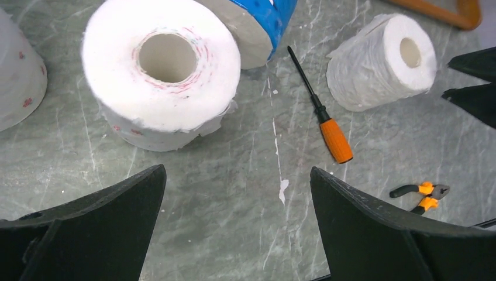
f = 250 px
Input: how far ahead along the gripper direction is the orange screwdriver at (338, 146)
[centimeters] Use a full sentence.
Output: For the fingertips to be even with the orange screwdriver at (338, 146), the arm must advance 13.9 cm.
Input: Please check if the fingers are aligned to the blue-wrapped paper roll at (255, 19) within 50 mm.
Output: yes
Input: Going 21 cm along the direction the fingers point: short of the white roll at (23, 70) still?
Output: no
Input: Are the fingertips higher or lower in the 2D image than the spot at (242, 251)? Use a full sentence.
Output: In the 2D image, the fingertips appear higher than the spot at (242, 251).
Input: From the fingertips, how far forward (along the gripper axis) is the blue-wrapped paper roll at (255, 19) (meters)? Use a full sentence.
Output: The axial distance from the jaws to the blue-wrapped paper roll at (255, 19) is 0.155 m.
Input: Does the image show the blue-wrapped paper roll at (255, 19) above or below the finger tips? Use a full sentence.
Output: The blue-wrapped paper roll at (255, 19) appears above the finger tips in the image.
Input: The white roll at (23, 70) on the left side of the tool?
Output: yes
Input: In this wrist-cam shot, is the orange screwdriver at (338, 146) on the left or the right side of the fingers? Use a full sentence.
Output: For alignment with the orange screwdriver at (338, 146), the direction of travel is right.
